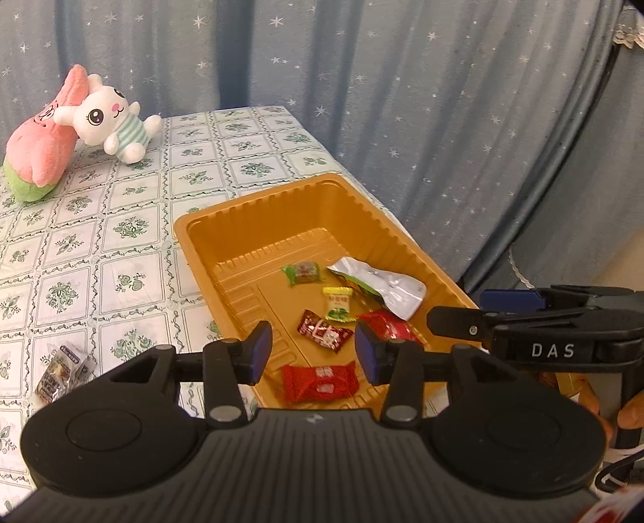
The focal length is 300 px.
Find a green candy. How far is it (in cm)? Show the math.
Pixel: (304, 272)
Opposite edges: (286, 275), (319, 270)
Size in pixels = sqrt((319 - 286)**2 + (275 - 270)**2) = 33 px
Actual size ~ 3.8 cm
Distance = focal length * actual size / size in pixels = 300 * 3.8 / 33 = 34.5 cm
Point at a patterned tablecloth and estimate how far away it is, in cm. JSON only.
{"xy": [101, 241], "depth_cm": 32.5}
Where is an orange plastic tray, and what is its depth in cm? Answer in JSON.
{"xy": [258, 209], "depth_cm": 33.2}
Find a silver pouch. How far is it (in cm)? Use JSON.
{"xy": [382, 283], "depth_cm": 30.0}
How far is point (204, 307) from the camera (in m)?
0.296
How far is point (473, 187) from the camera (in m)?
1.032
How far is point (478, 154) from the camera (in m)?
0.932
